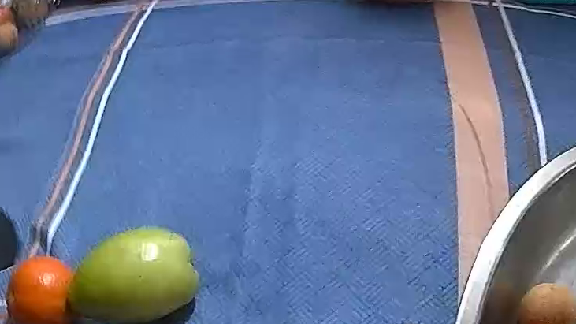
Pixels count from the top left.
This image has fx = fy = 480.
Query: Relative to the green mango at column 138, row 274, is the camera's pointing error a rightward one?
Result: Yes
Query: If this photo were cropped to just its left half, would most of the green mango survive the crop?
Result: Yes
